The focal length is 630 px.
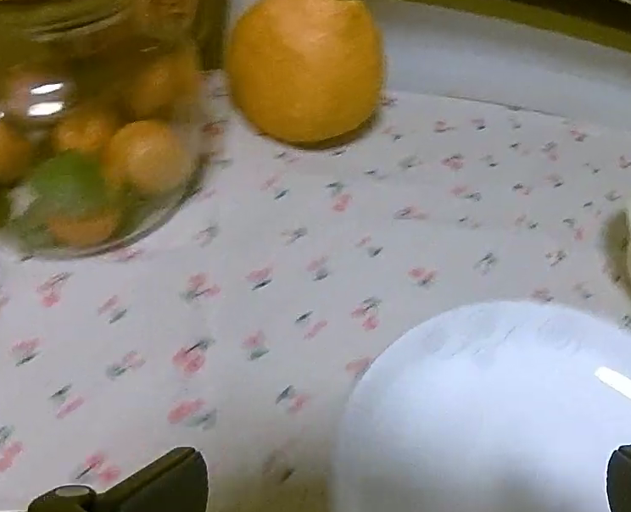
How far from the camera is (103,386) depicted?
0.25 meters

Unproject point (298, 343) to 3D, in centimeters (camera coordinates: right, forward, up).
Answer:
(-0.8, 28.5, -4.0)

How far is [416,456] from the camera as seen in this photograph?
0.24 m

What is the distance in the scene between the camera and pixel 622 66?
44.5 cm

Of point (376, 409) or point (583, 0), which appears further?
point (583, 0)

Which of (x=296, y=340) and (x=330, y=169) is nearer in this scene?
(x=296, y=340)

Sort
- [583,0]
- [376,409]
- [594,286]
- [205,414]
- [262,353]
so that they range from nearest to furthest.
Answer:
[376,409] < [205,414] < [262,353] < [594,286] < [583,0]

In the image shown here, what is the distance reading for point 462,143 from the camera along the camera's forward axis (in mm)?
412

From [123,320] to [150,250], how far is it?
1.68 inches

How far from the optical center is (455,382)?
0.26 metres

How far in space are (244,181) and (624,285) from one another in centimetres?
23.1

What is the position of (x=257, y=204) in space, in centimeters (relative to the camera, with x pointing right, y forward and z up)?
(-3.1, 33.6, 2.7)

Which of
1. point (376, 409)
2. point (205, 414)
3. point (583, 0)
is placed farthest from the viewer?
point (583, 0)

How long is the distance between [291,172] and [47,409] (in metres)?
0.19

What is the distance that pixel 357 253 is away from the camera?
0.33 meters

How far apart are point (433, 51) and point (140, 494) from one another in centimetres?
40.1

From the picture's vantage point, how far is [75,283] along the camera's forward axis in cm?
28.3

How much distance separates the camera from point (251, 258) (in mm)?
314

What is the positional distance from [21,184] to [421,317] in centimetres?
21.7

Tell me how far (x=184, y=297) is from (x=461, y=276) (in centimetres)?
14.4

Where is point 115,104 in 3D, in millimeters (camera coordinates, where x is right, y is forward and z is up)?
(-101, 299, 76)

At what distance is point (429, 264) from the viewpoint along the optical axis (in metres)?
0.33

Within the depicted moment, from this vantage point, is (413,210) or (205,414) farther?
(413,210)
